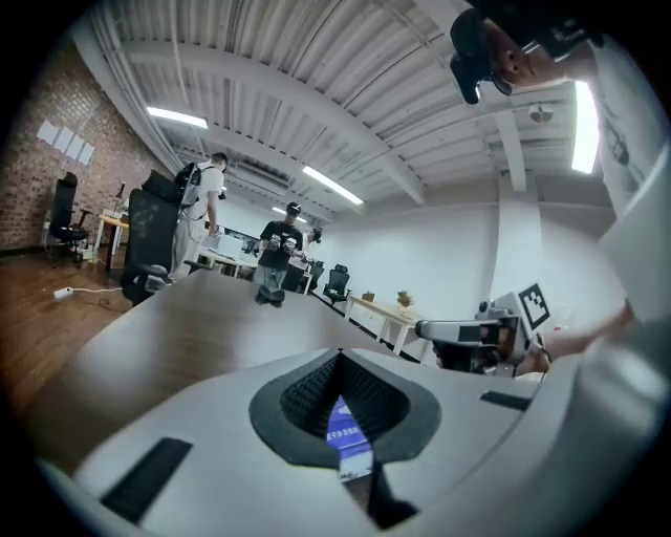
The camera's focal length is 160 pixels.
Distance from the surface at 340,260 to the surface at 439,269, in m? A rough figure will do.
~2.59 metres
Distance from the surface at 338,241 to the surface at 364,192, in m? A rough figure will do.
~1.61 metres
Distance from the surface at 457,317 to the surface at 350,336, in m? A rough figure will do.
~2.05 metres
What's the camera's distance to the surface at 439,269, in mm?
I'd estimate 2178 millimetres.
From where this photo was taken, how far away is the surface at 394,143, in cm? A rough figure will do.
The camera is 181 centimetres from the surface at 394,143.
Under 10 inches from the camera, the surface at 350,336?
No.
